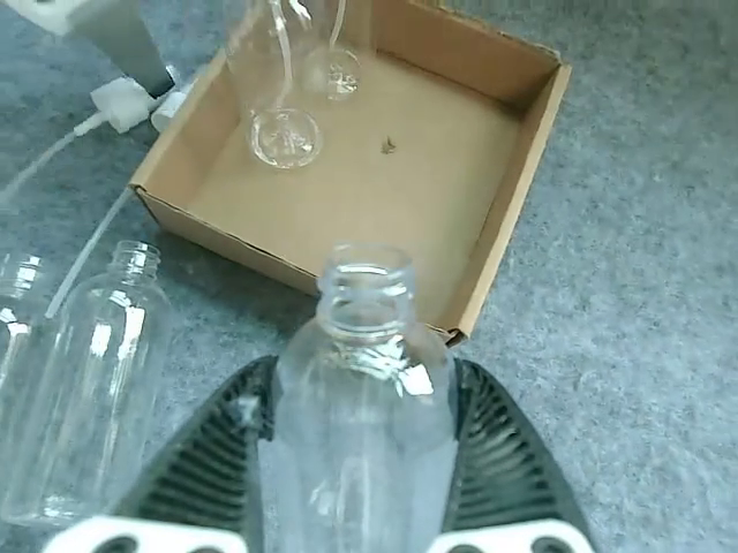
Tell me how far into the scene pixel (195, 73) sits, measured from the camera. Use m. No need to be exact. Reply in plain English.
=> The camera is separated from pixel (195, 73) by 0.28 metres.
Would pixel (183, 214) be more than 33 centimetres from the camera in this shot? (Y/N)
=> N
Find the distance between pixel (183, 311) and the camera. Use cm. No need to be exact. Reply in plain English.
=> The range from the camera to pixel (183, 311) is 24 centimetres.
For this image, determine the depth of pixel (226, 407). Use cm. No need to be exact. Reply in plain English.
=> Pixel (226, 407) appears at a camera distance of 10 centimetres.
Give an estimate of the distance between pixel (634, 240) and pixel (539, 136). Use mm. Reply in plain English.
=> A string stretched from pixel (634, 240) to pixel (539, 136) would measure 85 millimetres.
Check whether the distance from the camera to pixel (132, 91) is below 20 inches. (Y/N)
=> Y
